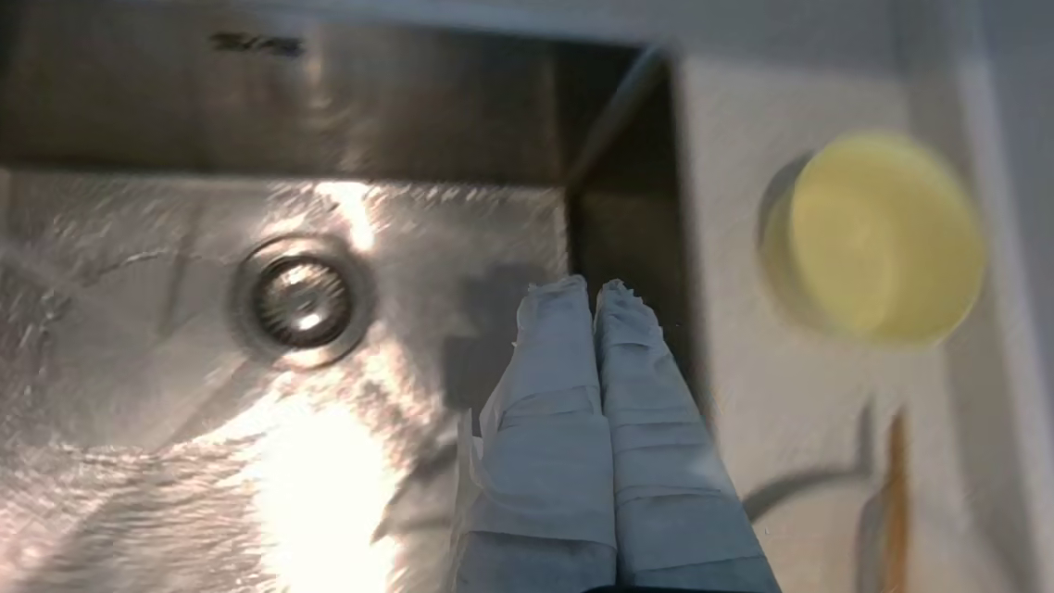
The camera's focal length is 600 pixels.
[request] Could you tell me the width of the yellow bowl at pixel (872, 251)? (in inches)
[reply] 4.9
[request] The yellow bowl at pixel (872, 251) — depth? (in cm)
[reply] 35.7
